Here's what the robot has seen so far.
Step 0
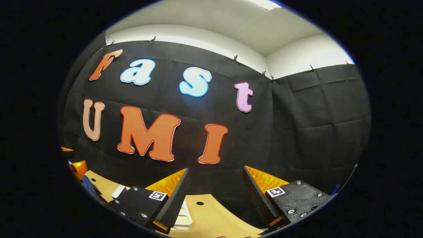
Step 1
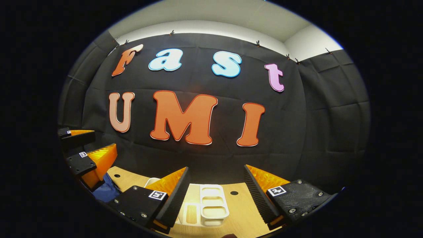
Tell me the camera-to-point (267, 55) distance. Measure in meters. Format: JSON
{"estimate_m": 0.635}
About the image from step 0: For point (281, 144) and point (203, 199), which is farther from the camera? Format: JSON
{"estimate": "point (281, 144)"}
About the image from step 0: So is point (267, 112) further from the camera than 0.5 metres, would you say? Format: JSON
{"estimate": true}
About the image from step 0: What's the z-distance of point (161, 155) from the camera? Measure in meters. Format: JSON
{"estimate_m": 0.547}
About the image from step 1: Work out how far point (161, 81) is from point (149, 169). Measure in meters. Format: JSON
{"estimate_m": 0.666}
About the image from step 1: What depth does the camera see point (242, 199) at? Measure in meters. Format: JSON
{"estimate_m": 0.480}
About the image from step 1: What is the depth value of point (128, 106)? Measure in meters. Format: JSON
{"estimate_m": 0.522}
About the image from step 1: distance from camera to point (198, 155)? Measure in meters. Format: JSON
{"estimate_m": 0.615}
